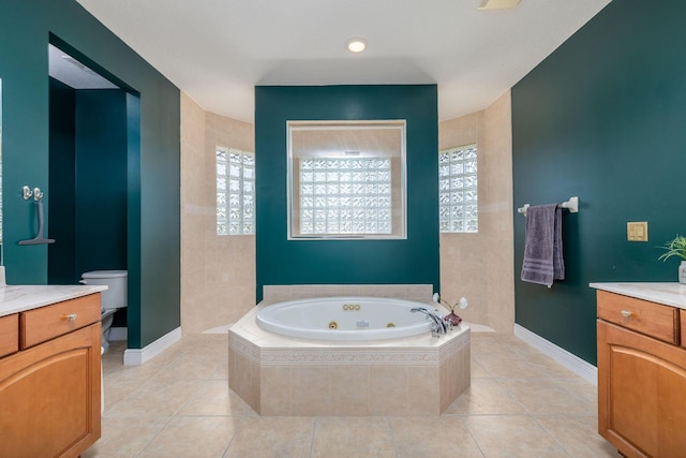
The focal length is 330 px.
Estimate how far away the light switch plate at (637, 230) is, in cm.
195.3
